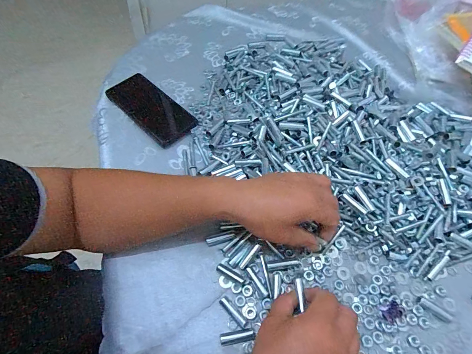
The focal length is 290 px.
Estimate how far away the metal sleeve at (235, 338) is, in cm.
32.4
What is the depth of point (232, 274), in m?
0.353
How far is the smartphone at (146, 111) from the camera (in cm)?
49.1
